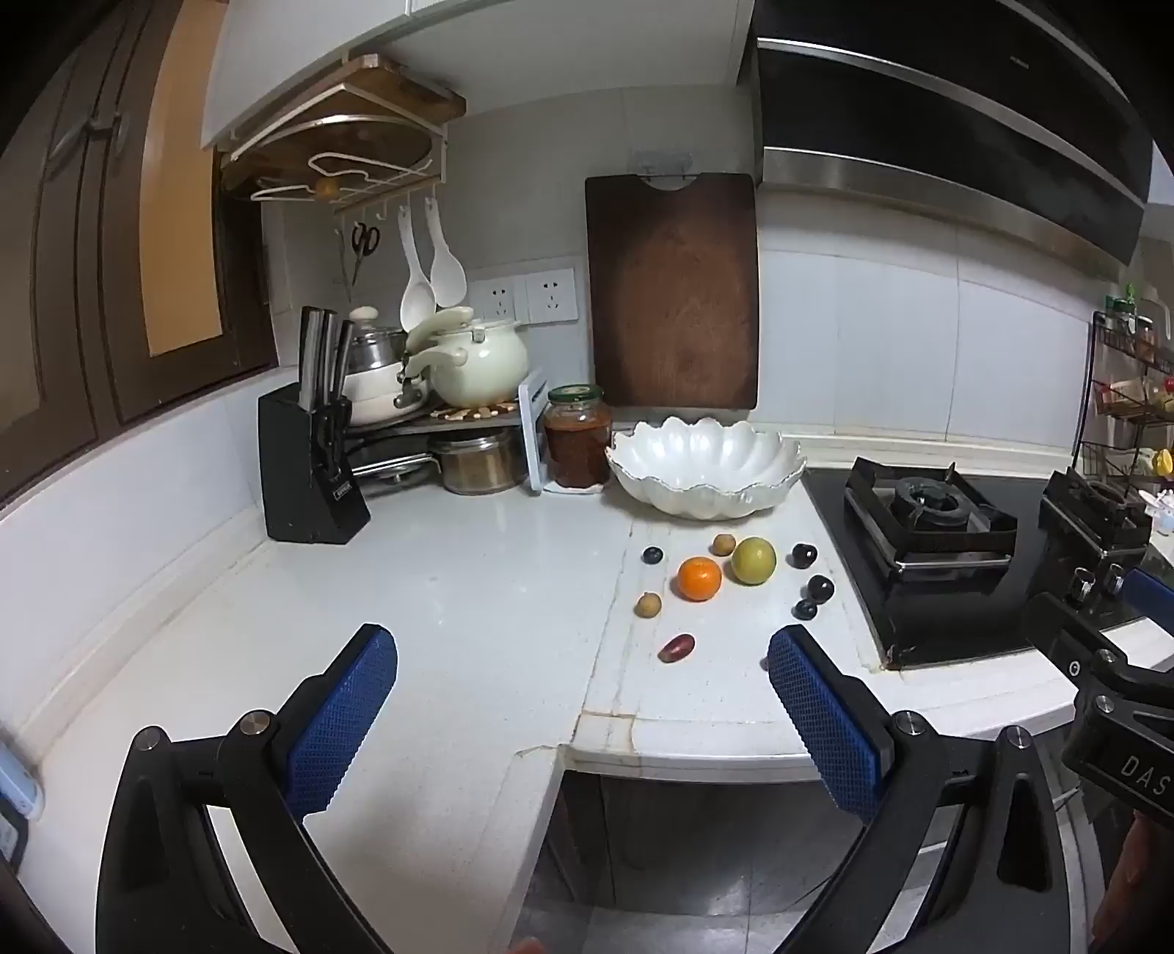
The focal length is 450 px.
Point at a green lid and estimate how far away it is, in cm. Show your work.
Position in the image: (572, 392)
Edges: (548, 396), (601, 390)
Size in pixels = √((601 − 548)² + (396 − 390)²) = 53 px
Actual size ≈ 7.7 cm
Distance from the camera = focal length × actual size ÷ size in pixels = 450 × 7.7 ÷ 53 = 65.4 cm
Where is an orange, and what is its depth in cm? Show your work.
Position in the image: (698, 577)
Edges: (676, 579), (721, 579)
Size in pixels = 721 − 676 = 45 px
Actual size ≈ 4.4 cm
Distance from the camera = focal length × actual size ÷ size in pixels = 450 × 4.4 ÷ 45 = 44.0 cm
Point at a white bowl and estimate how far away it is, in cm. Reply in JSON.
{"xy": [703, 472], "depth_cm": 69.3}
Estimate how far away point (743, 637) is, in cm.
37.5
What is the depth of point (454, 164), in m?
0.625
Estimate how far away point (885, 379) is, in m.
0.641
